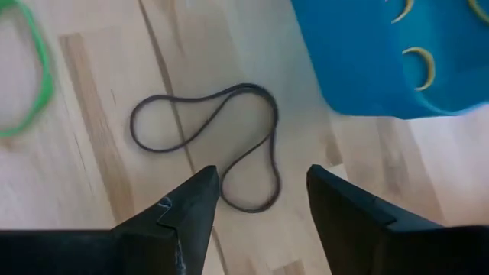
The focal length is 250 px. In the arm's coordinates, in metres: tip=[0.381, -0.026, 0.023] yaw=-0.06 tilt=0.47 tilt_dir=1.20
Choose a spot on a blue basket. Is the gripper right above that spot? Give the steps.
Blue basket: pixel (369, 77)
Going straight down, the gripper lands at: (253, 173)
Offset right in the image ~ 0.043 m
Offset up in the image ~ 0.043 m
Image right, in the arm's axes = (cos(yaw), sin(yaw)) = (cos(-0.06), sin(-0.06)) = (0.998, -0.060)
Image up, in the arm's axes = (-sin(yaw), cos(yaw)) = (0.060, 0.998)
Move = offset right * image right + offset up * image up = 0.043 * (0.998, -0.060) + 0.043 * (0.060, 0.998) = (0.045, 0.040) m
New position = tip + move = (0.381, -0.026) + (0.045, 0.040) = (0.426, 0.014) m
Length of the move = sqrt(0.045**2 + 0.040**2) = 0.060 m
Lined up (within 0.02 m)? 0.060 >= 0.02, so no
